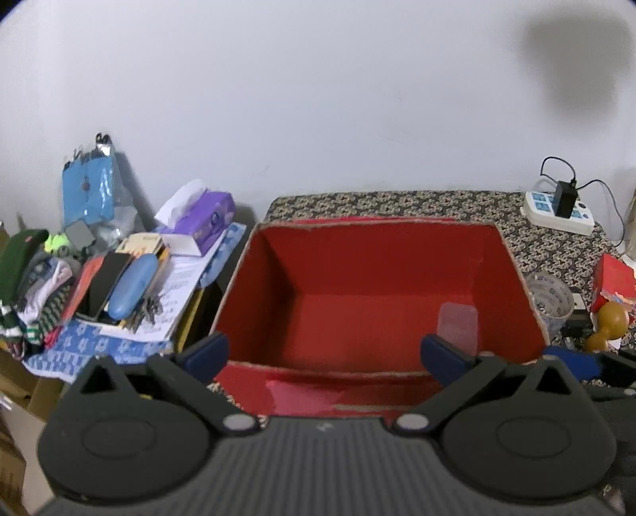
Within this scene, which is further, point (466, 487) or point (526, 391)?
point (526, 391)

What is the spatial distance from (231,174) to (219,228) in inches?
5.53

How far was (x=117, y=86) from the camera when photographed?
0.46m

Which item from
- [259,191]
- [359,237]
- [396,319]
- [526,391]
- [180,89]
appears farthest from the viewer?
[259,191]

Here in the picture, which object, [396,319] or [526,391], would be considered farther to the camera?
[396,319]

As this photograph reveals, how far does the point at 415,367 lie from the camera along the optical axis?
320mm

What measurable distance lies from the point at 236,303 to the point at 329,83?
43.8cm

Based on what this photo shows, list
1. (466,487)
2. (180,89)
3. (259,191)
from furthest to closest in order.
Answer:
(259,191)
(180,89)
(466,487)

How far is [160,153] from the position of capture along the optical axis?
0.58 m

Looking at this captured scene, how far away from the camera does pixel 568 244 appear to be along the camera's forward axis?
0.43 metres

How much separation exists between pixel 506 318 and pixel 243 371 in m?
0.26

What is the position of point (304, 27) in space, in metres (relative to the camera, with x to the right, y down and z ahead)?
(-0.043, -0.428, 0.407)

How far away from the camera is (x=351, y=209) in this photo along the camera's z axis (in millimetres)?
580

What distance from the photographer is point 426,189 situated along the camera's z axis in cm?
61.2

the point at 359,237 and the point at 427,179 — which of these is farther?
the point at 427,179

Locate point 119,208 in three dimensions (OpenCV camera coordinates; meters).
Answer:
(-0.514, -0.137, 0.590)

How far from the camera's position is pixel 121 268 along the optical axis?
1.548 ft

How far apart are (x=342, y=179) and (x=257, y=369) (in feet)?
1.62

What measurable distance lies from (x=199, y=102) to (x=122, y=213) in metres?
0.34

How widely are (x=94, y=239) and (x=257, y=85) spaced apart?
52.4 centimetres

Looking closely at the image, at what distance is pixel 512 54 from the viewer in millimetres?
382

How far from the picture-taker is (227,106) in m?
0.52

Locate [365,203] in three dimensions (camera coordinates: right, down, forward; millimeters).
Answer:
(77, -125, 594)
